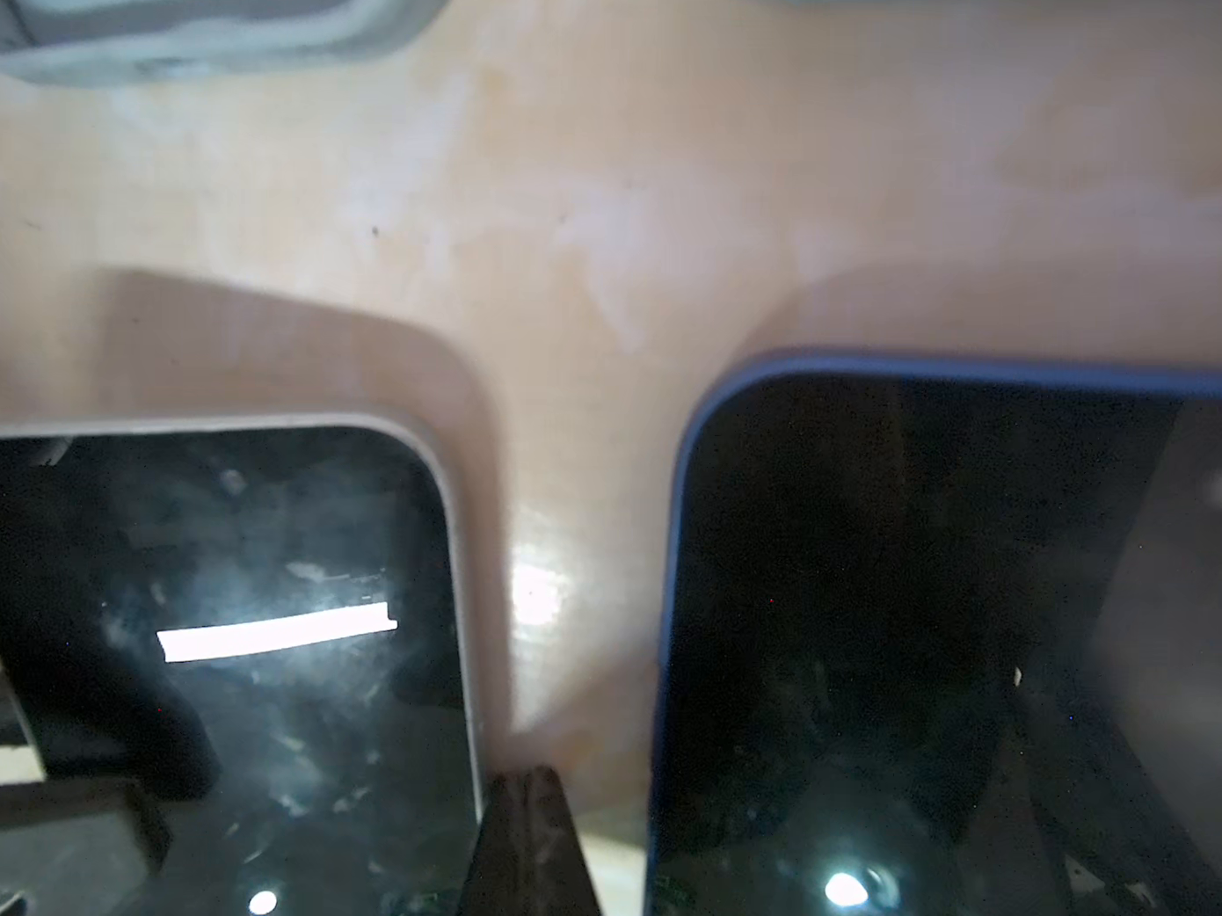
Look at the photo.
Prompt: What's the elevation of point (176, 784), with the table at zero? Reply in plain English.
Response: Point (176, 784) is 2.1 cm above the table.

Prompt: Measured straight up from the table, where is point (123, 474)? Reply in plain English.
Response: Measured up from the table, point (123, 474) is at 2.1 cm.

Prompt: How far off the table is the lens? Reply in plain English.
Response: The camera is 7.0 cm above the table.

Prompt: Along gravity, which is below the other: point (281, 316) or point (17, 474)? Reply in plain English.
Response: The one that's lower is point (281, 316).

